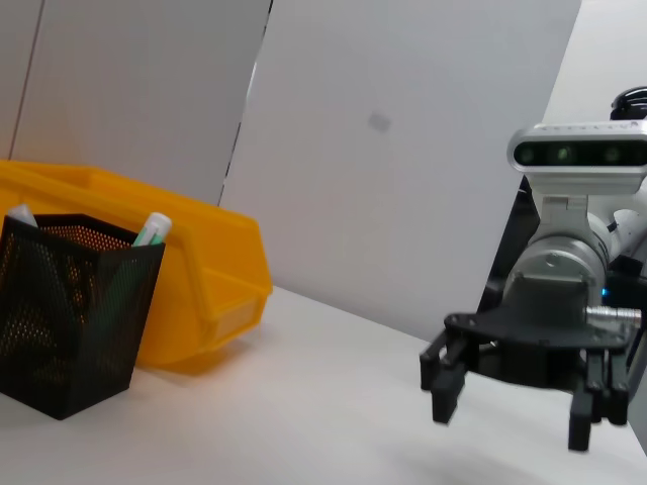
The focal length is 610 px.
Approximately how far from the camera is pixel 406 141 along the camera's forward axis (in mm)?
860

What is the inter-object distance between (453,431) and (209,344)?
22.9cm

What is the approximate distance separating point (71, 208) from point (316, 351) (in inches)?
11.52

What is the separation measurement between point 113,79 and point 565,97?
7.441 feet

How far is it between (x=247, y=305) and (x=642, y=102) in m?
1.961

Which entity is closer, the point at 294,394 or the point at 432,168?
the point at 294,394

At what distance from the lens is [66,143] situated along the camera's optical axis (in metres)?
0.586

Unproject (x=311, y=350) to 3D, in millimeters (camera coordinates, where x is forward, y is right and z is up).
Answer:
(652, -5, -112)

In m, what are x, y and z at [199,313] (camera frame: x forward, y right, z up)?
(0.464, -0.088, -0.052)

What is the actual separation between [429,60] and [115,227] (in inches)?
21.88

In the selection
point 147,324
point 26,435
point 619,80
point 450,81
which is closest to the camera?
point 26,435

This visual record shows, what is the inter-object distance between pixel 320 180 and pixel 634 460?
515 mm

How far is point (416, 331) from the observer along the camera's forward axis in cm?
88.3

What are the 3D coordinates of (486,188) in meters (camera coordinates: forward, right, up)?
(0.845, 0.233, 0.078)

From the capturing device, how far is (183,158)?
78.9 centimetres

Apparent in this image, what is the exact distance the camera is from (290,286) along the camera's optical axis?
91.4cm

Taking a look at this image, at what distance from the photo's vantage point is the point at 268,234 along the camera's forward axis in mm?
912

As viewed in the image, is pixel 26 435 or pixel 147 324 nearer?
pixel 26 435

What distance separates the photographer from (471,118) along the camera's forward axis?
0.839 metres

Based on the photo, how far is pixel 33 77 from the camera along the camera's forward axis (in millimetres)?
523

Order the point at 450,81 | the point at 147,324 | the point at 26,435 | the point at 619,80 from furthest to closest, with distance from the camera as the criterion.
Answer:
the point at 619,80 > the point at 450,81 > the point at 147,324 > the point at 26,435

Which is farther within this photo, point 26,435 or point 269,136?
point 269,136

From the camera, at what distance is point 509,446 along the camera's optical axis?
0.547 meters
